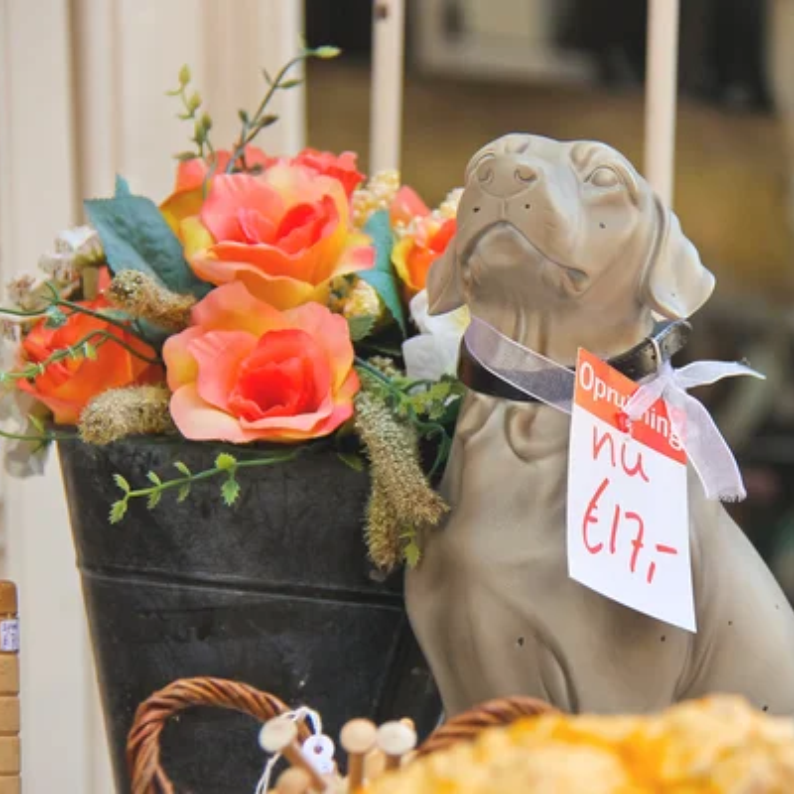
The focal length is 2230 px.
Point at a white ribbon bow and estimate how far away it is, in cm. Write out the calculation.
Location: (644, 397)
Edges: (465, 338), (735, 461)
Size in pixels = sqrt((735 - 465)^2 + (461 - 338)^2) = 297 px
Actual size: about 15.3 cm
Distance from the camera = focal length * actual size / size in pixels = 2230 * 15.3 / 297 = 114.9 cm
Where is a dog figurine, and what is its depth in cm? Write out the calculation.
Location: (513, 461)
Edges: (525, 135), (620, 711)
Size in pixels = sqrt((620 - 525)^2 + (711 - 135)^2) = 584 px
Actual size: about 29.5 cm
Distance from the camera = focal length * actual size / size in pixels = 2230 * 29.5 / 584 = 112.6 cm
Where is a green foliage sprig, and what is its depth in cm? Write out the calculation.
Location: (191, 477)
Edges: (114, 503), (302, 449)
Size in pixels = sqrt((302 - 114)^2 + (503 - 449)^2) = 196 px
Actual size: about 10.1 cm
Distance from the camera = focal length * actual size / size in pixels = 2230 * 10.1 / 196 = 114.9 cm
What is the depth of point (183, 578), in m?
1.192
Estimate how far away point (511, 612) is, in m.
1.118
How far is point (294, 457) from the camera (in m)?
1.183
